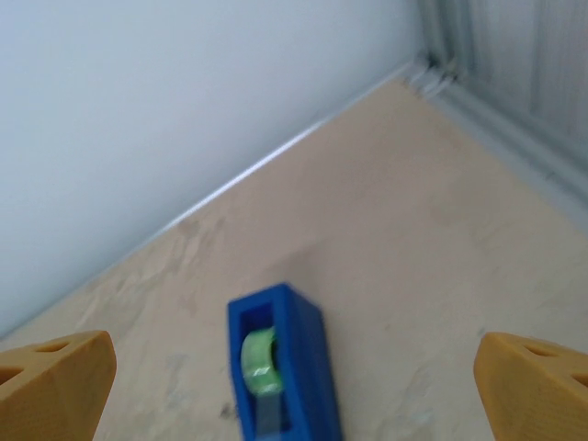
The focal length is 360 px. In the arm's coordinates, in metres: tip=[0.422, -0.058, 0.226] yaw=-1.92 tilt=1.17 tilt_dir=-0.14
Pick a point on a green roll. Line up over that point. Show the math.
Green roll: at (262, 377)
Going straight down, the gripper lands at: (435, 437)
Offset right in the image ≈ -0.094 m
Offset up in the image ≈ 0.032 m
Image right, in the arm's axes = (cos(yaw), sin(yaw)) = (cos(-1.92), sin(-1.92)) = (-0.342, -0.940)
Image up, in the arm's axes = (-sin(yaw), cos(yaw)) = (0.940, -0.342)
Move = offset right * image right + offset up * image up = -0.094 * (-0.342, -0.940) + 0.032 * (0.940, -0.342) = (0.062, 0.077) m
Target = tip + move = (0.422, -0.058) + (0.062, 0.077) = (0.484, 0.019) m
Length of the move = sqrt(0.062^2 + 0.077^2) = 0.099 m
Lined up already (within 0.02 m)? 0.099 >= 0.02, so no
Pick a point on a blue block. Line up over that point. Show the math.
Blue block: at (305, 409)
Going straight down, the gripper lands at: (435, 437)
Offset right in the image ≈ -0.071 m
Offset up in the image ≈ 0.014 m
Image right, in the arm's axes = (cos(yaw), sin(yaw)) = (cos(-1.92), sin(-1.92)) = (-0.342, -0.940)
Image up, in the arm's axes = (-sin(yaw), cos(yaw)) = (0.940, -0.342)
Move = offset right * image right + offset up * image up = -0.071 * (-0.342, -0.940) + 0.014 * (0.940, -0.342) = (0.037, 0.062) m
Target = tip + move = (0.422, -0.058) + (0.037, 0.062) = (0.459, 0.004) m
Length of the move = sqrt(0.037^2 + 0.062^2) = 0.072 m
Lined up already (within 0.02 m)? 0.072 >= 0.02, so no
